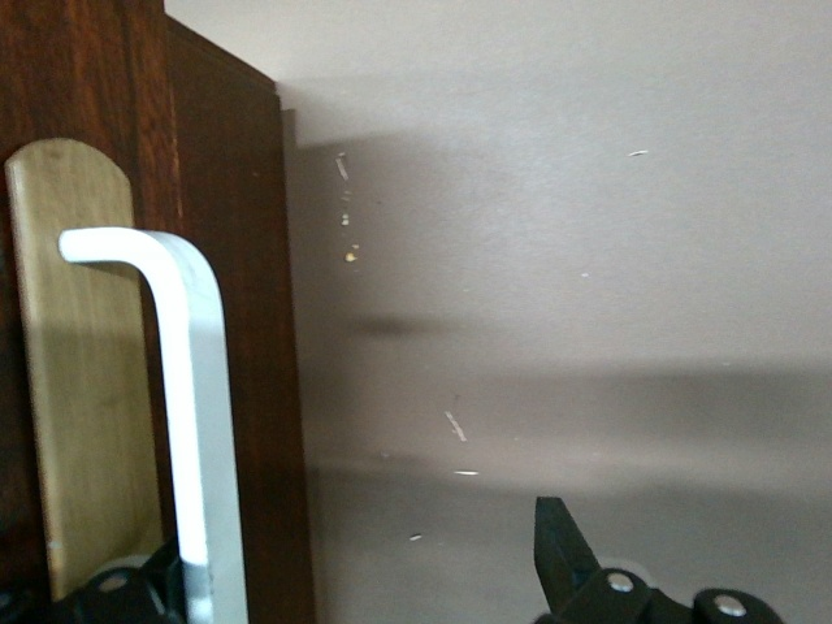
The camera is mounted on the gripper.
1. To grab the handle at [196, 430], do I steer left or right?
It's left for the handle at [196, 430].
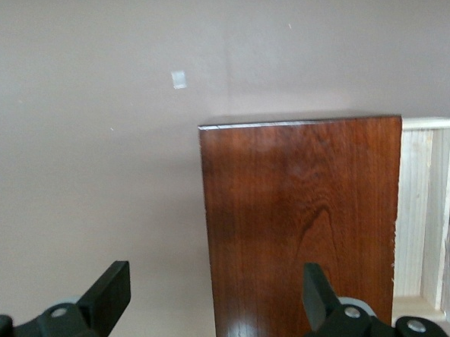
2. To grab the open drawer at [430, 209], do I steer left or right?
It's right for the open drawer at [430, 209].
